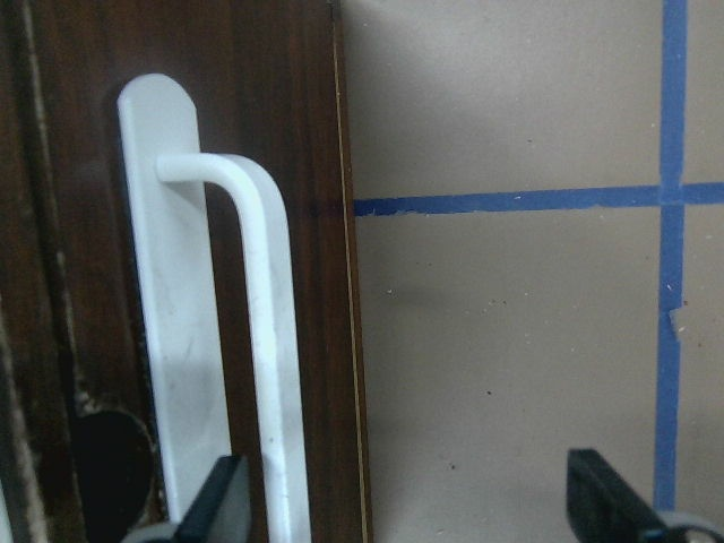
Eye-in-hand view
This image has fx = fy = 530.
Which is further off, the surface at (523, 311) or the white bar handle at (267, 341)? The surface at (523, 311)
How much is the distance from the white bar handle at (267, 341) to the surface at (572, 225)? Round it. Approx. 18 centimeters
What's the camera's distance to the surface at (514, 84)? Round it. Approx. 26 centimeters
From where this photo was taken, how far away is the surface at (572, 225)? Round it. Approx. 26 centimeters
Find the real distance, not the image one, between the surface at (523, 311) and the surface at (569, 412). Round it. Approx. 6 centimeters
